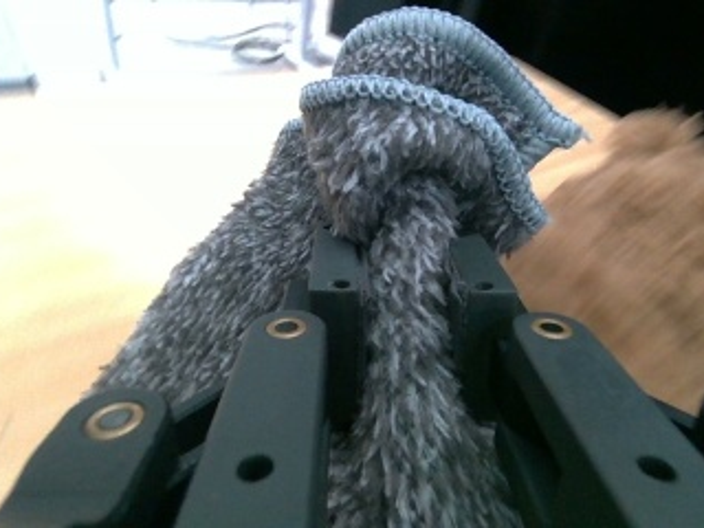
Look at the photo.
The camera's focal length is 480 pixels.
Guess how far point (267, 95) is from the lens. 17.9 inches
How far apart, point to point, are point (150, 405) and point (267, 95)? 17.1 inches
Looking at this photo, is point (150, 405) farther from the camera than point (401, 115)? No
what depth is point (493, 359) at 3.2 inches
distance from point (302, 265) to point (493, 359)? 1.9 inches
